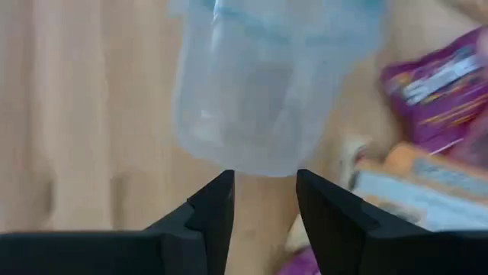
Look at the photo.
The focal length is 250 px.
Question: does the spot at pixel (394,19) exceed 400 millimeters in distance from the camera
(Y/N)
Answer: N

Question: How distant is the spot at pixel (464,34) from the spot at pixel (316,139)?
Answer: 140 millimeters

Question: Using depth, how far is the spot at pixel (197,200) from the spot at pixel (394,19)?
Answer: 242 millimeters

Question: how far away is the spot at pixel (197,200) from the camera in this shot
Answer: 75 millimeters

